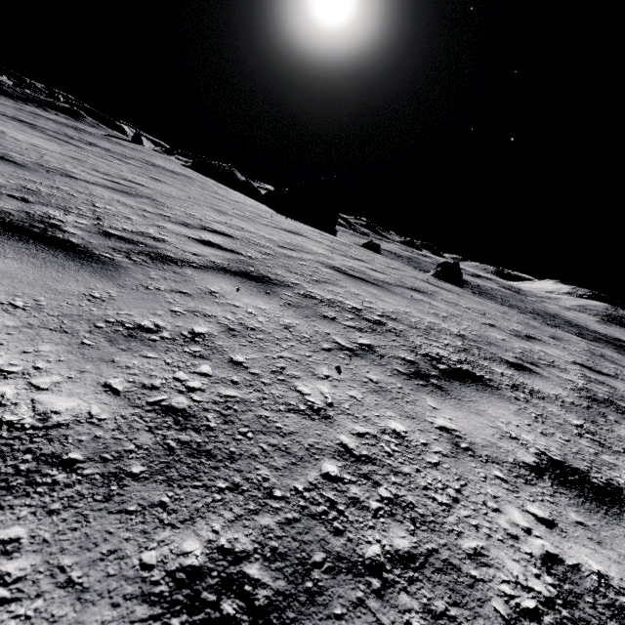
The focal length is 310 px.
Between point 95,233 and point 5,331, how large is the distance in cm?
197

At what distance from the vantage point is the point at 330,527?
97 centimetres

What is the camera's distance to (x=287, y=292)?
10.6 ft

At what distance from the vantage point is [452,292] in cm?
830

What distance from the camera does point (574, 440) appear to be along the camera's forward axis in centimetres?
213

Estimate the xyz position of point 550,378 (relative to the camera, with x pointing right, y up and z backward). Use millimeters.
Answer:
(2610, -723, -3430)

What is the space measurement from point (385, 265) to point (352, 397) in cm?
786

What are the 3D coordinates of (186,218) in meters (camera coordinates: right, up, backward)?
(-2.16, 1.61, -5.33)

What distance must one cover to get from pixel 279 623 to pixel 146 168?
54.2ft

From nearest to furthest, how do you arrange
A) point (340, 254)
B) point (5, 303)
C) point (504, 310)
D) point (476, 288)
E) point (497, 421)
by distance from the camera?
1. point (5, 303)
2. point (497, 421)
3. point (340, 254)
4. point (504, 310)
5. point (476, 288)

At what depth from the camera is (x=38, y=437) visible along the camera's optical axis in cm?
92

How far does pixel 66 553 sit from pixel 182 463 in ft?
1.10

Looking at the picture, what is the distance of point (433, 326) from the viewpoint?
12.8ft

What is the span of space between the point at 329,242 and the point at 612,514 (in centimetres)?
900

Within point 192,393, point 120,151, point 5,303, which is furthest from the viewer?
point 120,151

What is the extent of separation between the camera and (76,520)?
0.77m

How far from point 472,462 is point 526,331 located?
580 cm

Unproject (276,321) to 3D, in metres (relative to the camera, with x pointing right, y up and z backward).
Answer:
(-0.27, -0.07, -2.39)

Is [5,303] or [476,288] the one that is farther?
[476,288]

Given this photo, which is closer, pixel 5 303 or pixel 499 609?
pixel 499 609

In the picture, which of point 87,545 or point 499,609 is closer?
point 87,545

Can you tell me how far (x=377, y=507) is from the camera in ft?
3.61

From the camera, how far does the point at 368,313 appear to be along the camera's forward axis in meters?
3.47
